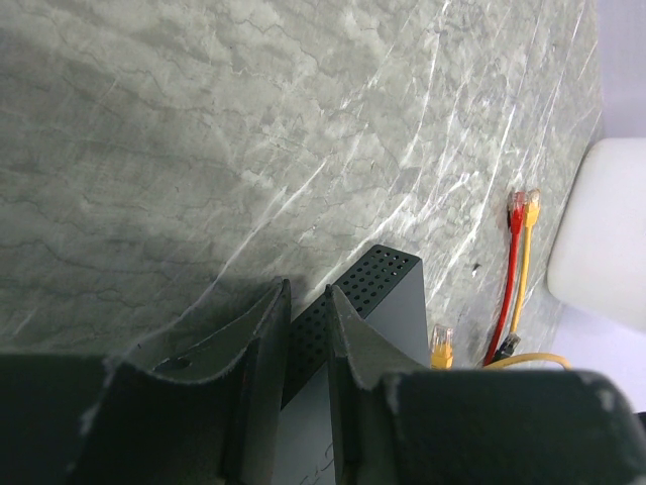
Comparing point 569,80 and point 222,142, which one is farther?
point 569,80

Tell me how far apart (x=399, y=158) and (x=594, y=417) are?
0.17 m

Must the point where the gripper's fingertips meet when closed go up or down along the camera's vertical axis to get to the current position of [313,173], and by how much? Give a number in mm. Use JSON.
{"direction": "up", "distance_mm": 45}

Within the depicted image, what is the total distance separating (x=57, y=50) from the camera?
0.270ft

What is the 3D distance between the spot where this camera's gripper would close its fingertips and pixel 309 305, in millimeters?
20

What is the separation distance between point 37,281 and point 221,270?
2.00 inches

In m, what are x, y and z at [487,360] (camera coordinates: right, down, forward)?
(0.172, 0.119, 0.408)

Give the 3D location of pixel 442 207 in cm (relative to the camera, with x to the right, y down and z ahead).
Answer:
(7.3, -2.3, 24.0)

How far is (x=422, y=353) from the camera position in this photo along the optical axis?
207 millimetres

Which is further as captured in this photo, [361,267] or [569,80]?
[569,80]

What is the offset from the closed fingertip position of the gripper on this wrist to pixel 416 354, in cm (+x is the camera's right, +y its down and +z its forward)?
(5.4, 3.8, 5.2)

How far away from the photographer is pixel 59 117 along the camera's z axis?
86 millimetres

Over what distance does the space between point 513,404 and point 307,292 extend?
0.13m

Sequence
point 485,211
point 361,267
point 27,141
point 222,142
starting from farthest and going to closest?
1. point 485,211
2. point 361,267
3. point 222,142
4. point 27,141

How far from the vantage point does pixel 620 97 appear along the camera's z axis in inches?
19.95

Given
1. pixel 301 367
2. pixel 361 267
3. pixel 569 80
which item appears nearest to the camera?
pixel 301 367

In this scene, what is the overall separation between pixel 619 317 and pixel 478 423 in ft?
1.91

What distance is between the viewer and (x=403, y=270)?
173 mm

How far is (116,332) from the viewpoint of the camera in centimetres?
10.8

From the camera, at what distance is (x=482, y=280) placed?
0.34 meters

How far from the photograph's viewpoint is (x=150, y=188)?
4.12 inches

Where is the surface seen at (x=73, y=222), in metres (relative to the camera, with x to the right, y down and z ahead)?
(-0.059, -0.005, 0.093)

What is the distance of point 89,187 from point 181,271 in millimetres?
35

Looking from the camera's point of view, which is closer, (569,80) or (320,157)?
(320,157)

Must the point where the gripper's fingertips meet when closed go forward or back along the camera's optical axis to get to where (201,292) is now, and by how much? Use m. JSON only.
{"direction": "back", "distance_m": 0.024}

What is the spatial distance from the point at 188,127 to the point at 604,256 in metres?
0.53

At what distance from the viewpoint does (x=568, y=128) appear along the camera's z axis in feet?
1.39
